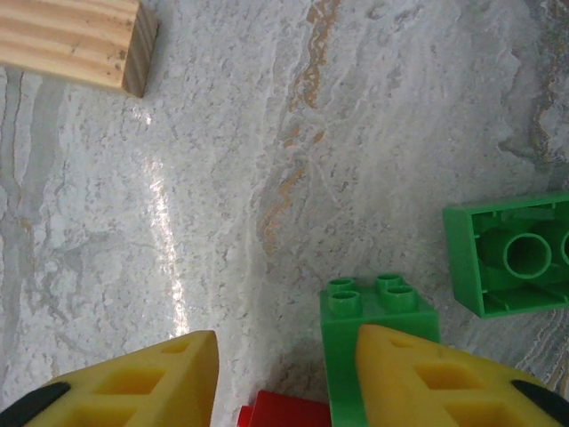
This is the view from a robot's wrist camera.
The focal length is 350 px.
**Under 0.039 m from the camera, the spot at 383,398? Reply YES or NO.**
NO

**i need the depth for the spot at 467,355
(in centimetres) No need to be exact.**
7 cm

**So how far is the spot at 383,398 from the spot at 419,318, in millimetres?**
25 mm

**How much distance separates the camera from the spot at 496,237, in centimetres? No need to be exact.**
10 cm

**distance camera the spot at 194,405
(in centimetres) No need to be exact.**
7 cm

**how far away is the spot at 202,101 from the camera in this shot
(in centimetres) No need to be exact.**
13 cm

